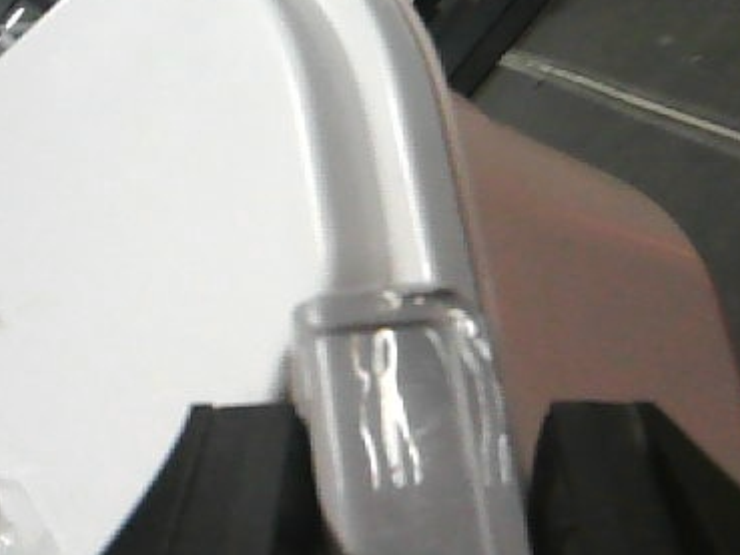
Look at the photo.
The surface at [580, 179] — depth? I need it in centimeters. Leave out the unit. 18.4
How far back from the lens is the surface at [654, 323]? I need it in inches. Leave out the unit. 7.1
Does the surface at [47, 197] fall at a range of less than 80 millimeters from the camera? Nope.
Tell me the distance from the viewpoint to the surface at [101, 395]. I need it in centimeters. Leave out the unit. 15.2
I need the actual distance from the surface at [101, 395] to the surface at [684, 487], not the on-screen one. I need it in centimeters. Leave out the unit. 9.3
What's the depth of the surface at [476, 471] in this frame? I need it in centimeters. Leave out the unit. 9.7
